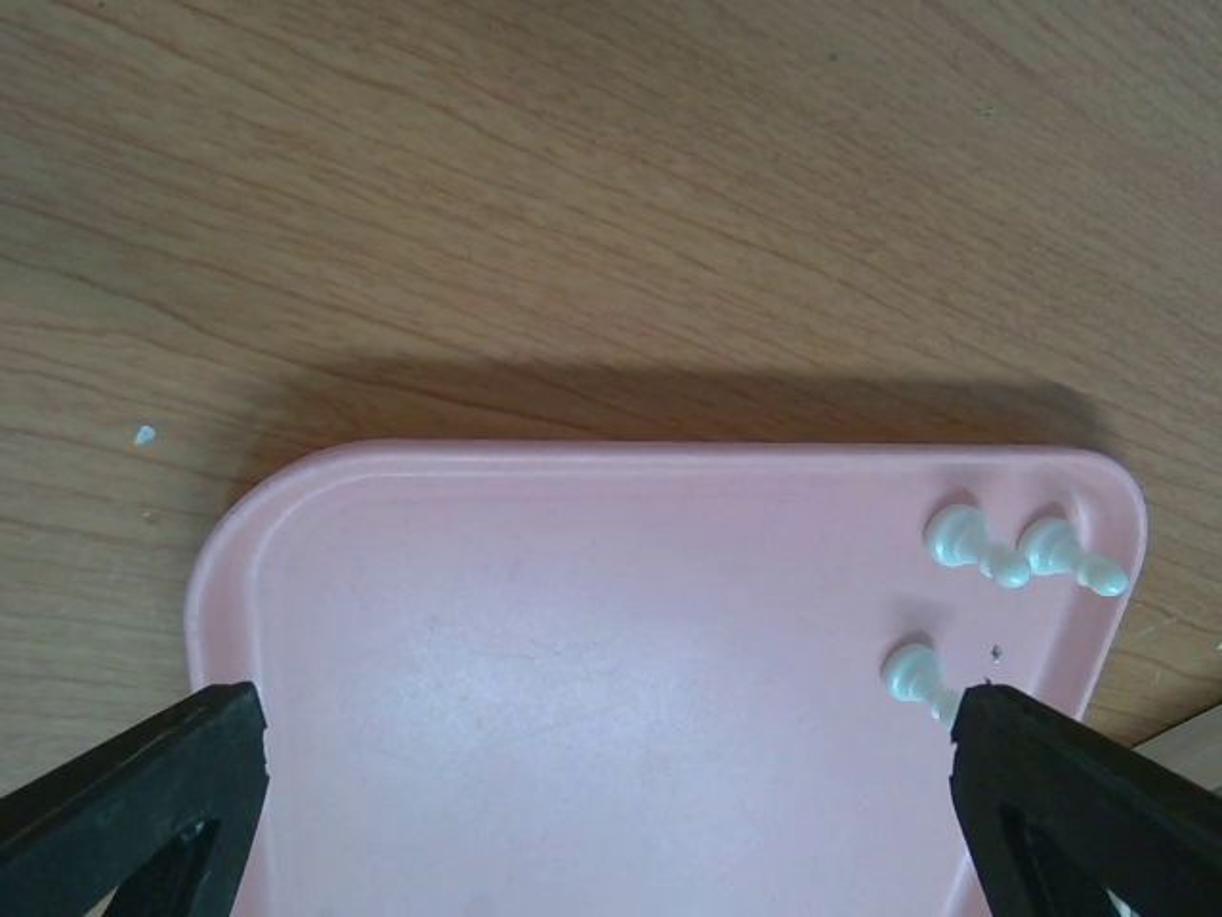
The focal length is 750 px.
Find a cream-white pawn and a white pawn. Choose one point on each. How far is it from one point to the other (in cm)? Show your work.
Cream-white pawn: pixel (913, 667), depth ≈ 19.2 cm
White pawn: pixel (957, 533), depth ≈ 18.0 cm
Gap in the image plane ≈ 3.6 cm
Depth gap = 19.2 − 18.0 = 1.2 cm
Straight-line distance = √(gap in the image plane² + depth gap²) = √(3.6² + 1.2²) = 3.8 cm
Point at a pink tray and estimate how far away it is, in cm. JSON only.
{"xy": [566, 679], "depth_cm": 16.9}
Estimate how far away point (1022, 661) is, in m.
0.210
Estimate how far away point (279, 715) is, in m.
0.153
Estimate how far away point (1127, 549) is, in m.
0.192
